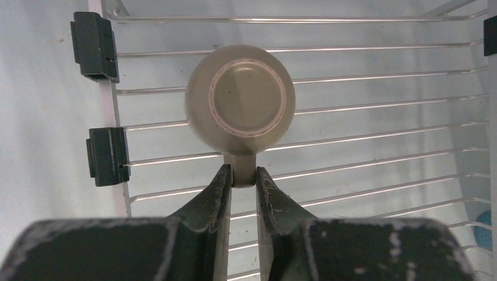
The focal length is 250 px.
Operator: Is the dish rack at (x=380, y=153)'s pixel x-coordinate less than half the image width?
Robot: no
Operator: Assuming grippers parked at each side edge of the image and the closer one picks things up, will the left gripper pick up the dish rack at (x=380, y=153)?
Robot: no
